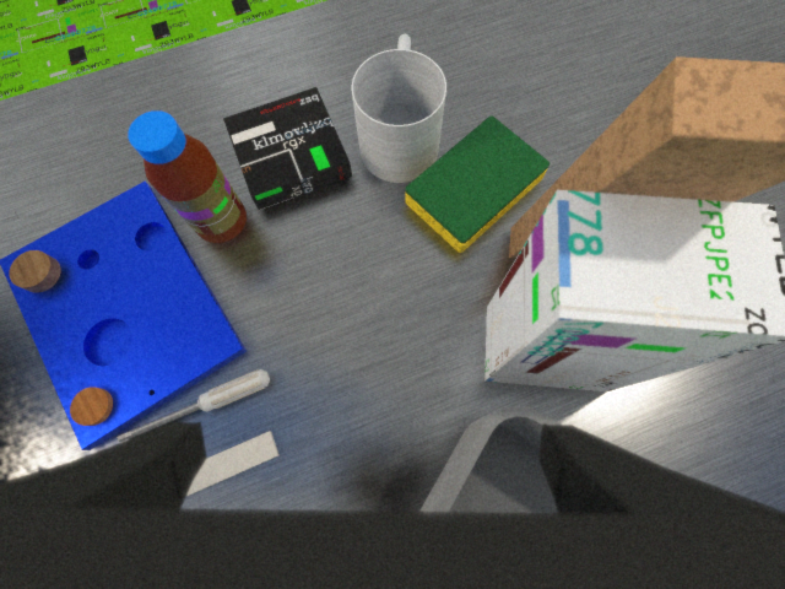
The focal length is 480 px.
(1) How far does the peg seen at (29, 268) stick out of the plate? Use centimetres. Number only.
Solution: 1.2
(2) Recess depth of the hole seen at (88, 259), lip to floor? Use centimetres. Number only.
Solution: 0.9
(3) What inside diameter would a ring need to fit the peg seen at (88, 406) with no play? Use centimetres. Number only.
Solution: 2.7
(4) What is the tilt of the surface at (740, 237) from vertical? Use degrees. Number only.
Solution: 90
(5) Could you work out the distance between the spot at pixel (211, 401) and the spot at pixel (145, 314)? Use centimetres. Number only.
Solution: 9.0
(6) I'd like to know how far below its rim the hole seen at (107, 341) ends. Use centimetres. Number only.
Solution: 0.8
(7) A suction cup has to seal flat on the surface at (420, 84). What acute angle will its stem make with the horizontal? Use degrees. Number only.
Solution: 0
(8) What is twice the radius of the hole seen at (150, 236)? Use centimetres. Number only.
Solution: 2.6
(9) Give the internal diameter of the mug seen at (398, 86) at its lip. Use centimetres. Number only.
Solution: 6.8
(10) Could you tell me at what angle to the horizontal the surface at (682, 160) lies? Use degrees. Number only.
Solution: 76
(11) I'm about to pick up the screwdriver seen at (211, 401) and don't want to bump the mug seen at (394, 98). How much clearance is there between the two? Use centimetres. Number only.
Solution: 18.8
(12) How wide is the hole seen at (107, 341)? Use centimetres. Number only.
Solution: 3.7
